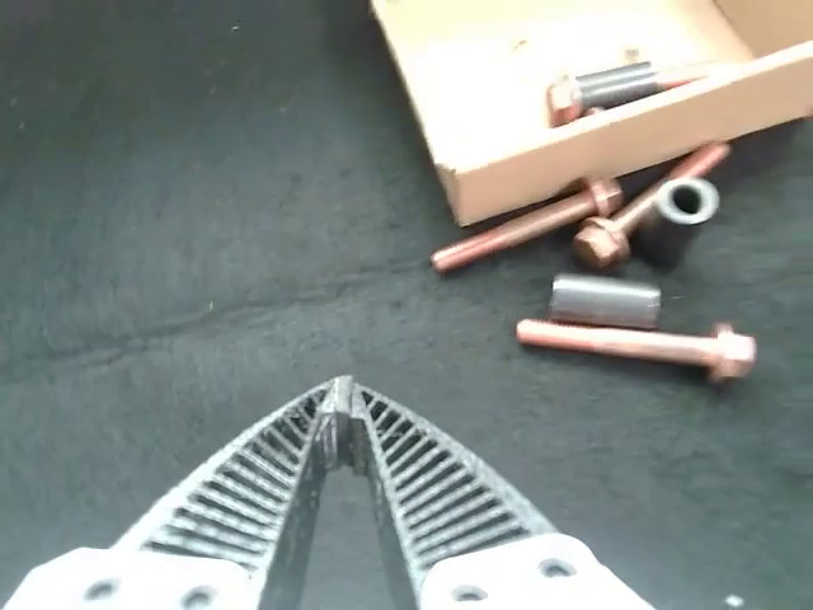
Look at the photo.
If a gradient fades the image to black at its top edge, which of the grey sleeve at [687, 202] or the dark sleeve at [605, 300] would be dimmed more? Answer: The grey sleeve
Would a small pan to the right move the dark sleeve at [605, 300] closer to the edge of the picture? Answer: No
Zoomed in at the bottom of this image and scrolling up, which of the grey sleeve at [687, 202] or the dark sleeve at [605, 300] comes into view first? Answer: The dark sleeve
